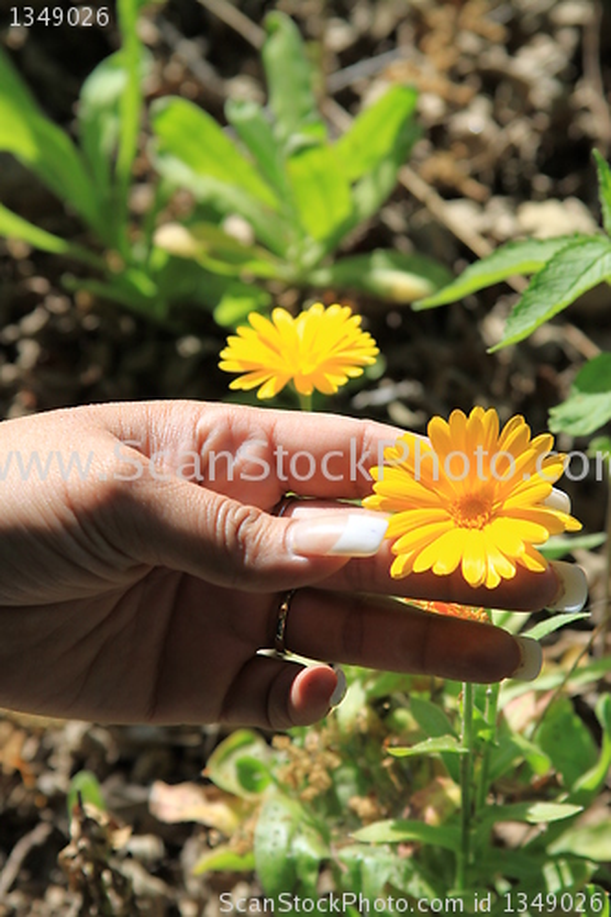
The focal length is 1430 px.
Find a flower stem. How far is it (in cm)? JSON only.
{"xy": [466, 787], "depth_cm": 34.7}
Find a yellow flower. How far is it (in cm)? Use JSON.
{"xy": [470, 497], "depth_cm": 32.3}
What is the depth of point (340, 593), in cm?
36.1
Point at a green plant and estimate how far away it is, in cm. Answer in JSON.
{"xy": [290, 182], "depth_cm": 52.4}
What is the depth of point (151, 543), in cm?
32.3
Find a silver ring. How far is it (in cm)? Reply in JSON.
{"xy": [283, 622], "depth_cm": 37.1}
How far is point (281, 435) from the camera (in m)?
0.367
